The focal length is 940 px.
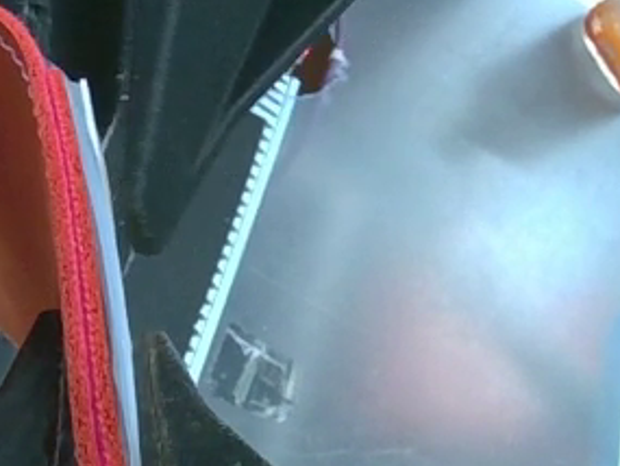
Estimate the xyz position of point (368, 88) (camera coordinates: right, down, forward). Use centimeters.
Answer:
(4.0, -10.8, 71.9)

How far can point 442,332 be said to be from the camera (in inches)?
26.65

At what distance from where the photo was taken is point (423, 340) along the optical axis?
0.67 meters

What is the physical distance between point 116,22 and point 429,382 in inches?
21.37

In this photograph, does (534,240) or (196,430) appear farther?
(534,240)

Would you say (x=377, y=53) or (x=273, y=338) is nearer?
(x=273, y=338)

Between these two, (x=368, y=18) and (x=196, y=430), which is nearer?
(x=196, y=430)

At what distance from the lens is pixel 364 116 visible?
70.5 cm

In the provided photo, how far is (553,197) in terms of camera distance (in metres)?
0.80

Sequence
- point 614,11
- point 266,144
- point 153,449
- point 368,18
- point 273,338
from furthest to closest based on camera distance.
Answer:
point 614,11 > point 368,18 > point 266,144 > point 273,338 > point 153,449

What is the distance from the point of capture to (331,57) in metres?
0.70

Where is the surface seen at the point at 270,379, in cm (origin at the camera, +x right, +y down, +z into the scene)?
(-2.6, 8.9, 57.8)

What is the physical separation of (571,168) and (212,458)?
0.77 metres

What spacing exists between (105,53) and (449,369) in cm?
55.9

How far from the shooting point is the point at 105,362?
88mm

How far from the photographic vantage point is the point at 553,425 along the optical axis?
2.336 feet

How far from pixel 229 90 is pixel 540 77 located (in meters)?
0.75

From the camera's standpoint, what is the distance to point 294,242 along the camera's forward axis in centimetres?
62.5

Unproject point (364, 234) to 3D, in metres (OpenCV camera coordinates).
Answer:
(0.034, 0.001, 0.664)

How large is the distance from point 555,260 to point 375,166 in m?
0.18

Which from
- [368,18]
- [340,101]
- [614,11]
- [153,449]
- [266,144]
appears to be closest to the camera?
[153,449]

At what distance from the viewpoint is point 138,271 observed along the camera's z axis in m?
0.54

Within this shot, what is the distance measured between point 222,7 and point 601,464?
26.15 inches
